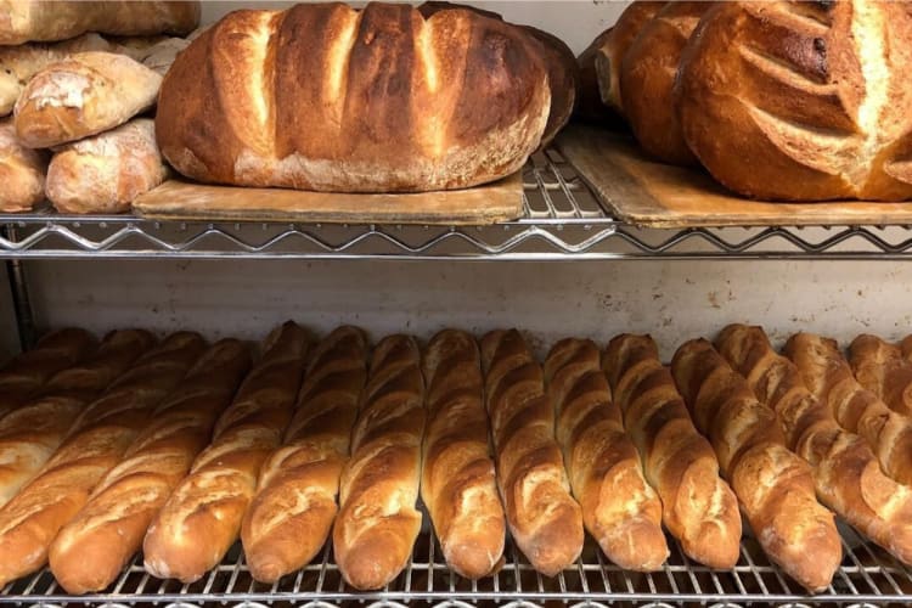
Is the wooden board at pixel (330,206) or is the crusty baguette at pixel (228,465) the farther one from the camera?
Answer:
the crusty baguette
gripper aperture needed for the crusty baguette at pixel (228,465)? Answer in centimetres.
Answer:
5.7 centimetres
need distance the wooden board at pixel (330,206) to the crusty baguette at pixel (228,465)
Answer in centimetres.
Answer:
32.1 centimetres
